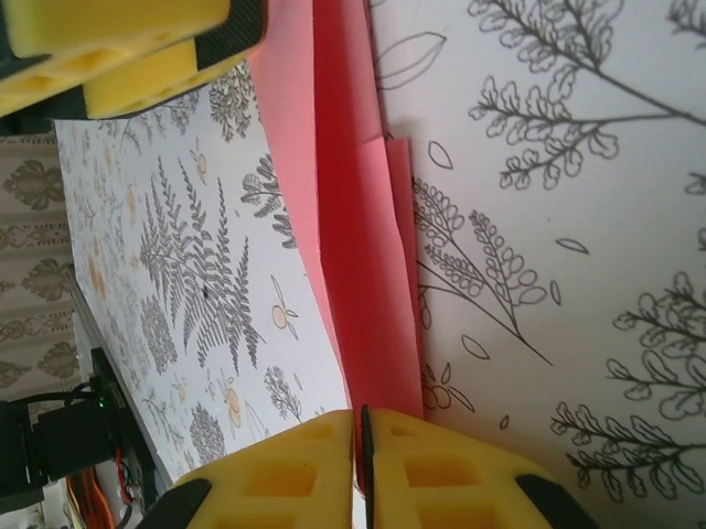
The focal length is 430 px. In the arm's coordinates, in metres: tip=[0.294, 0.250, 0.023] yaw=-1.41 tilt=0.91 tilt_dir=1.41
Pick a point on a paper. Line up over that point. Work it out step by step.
Paper: pixel (353, 254)
Where the gripper would land: (402, 409)
Error right in the image: about -0.007 m
Error up in the image: about 0.037 m
Image right, in the arm's axes = (cos(yaw), sin(yaw)) = (cos(-1.41), sin(-1.41)) = (0.160, -0.987)
Image up, in the arm's axes = (-sin(yaw), cos(yaw)) = (0.987, 0.160)
Move = error right * image right + error up * image up = -0.007 * (0.160, -0.987) + 0.037 * (0.987, 0.160) = (0.035, 0.013) m
Goal = tip + move = (0.294, 0.250) + (0.035, 0.013) = (0.329, 0.263) m
Length of the move = sqrt(0.035^2 + 0.013^2) = 0.037 m
Already lined up (within 0.02 m)? 0.037 >= 0.02, so no
